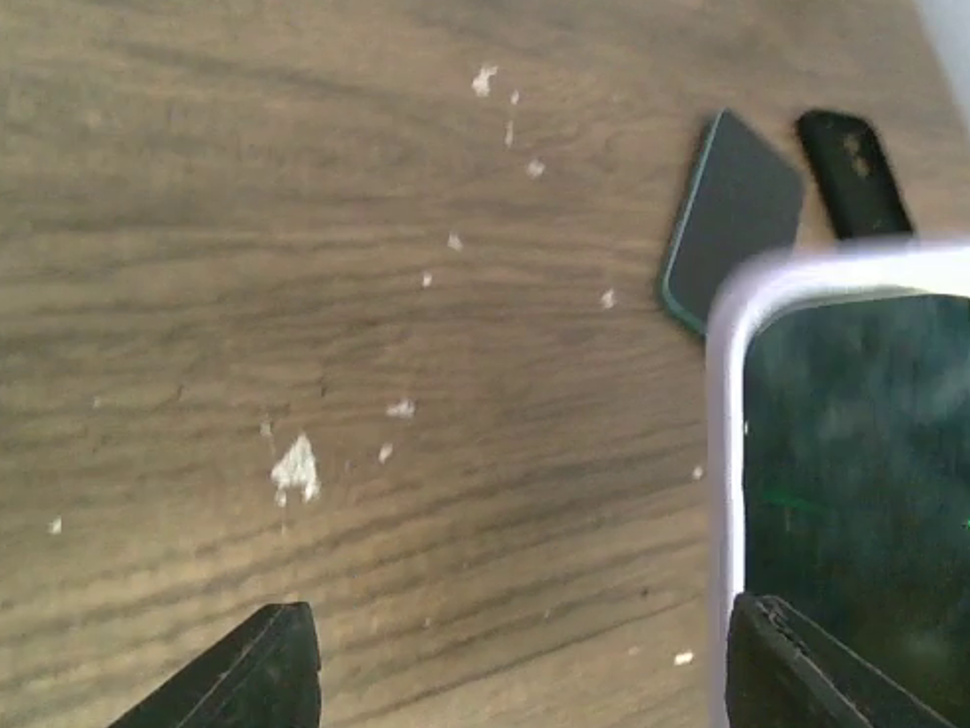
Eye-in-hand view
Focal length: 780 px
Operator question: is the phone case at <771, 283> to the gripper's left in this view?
no
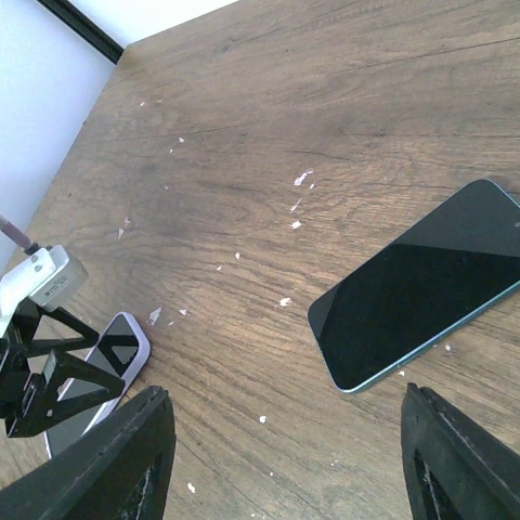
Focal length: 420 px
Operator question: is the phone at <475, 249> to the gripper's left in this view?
no
